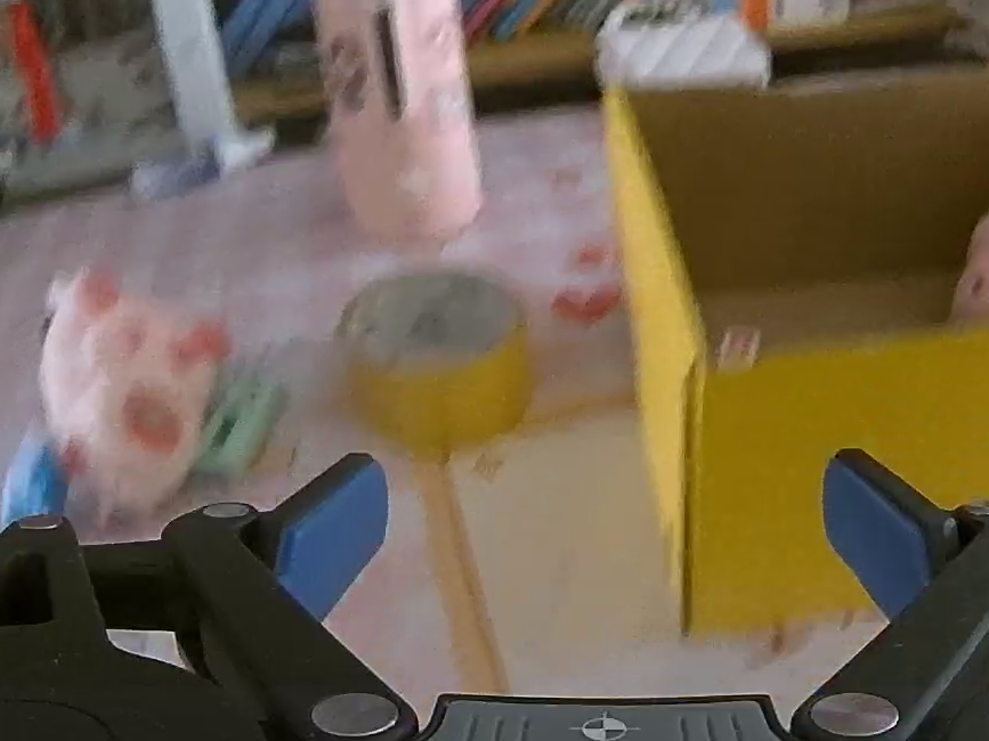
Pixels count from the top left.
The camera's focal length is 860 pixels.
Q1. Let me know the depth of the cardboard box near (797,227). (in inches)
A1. 16.6 in.

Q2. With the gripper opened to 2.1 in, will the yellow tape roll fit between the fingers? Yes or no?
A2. No.

